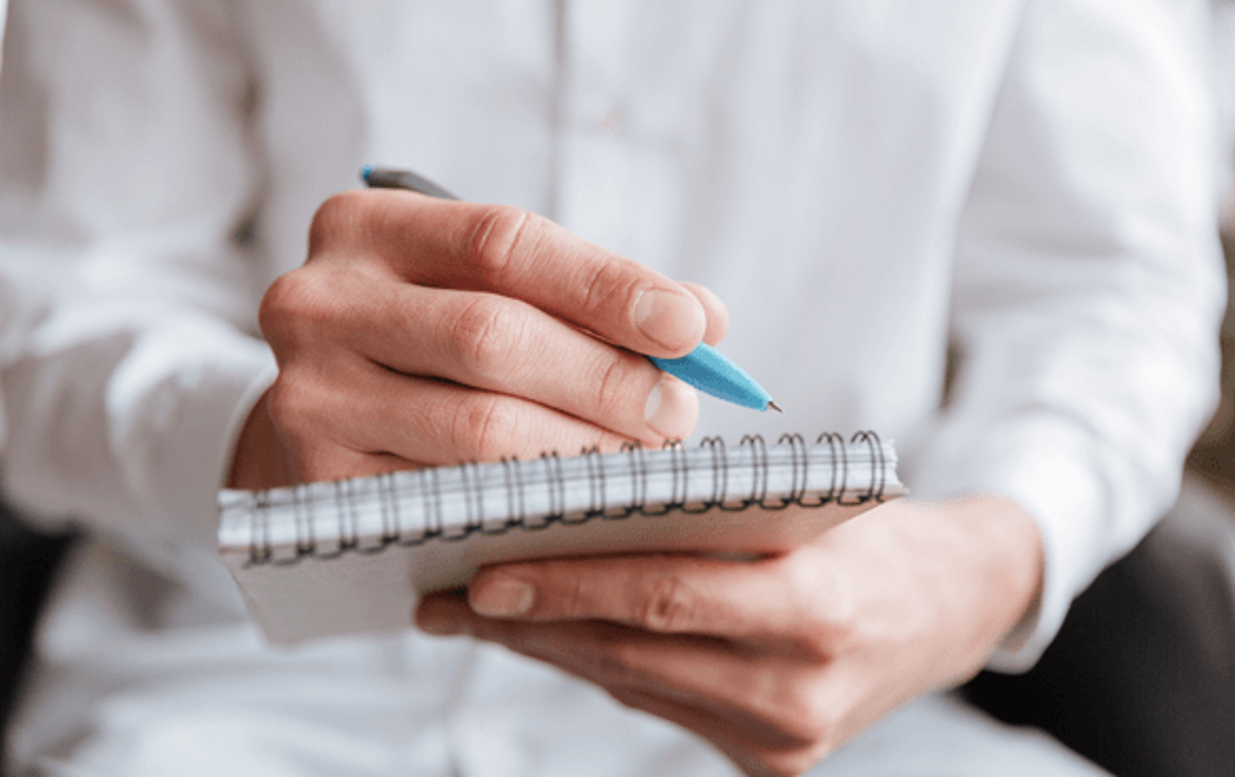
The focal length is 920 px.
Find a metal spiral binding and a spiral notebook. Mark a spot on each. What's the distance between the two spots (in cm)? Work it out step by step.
Metal spiral binding: at (554, 495), depth ≈ 18.9 cm
Spiral notebook: at (530, 516), depth ≈ 19.1 cm
Offset across the image ≈ 0.7 cm
Depth offset = 19.1 - 18.9 = 0.2 cm
Distance = √(offset across the image² + depth offset²) = √(0.7² + 0.2²) = 0.7 cm
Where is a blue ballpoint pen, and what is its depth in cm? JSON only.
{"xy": [687, 368], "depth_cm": 22.6}
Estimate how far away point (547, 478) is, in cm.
18.9
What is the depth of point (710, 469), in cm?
19.3
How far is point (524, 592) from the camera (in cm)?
25.4
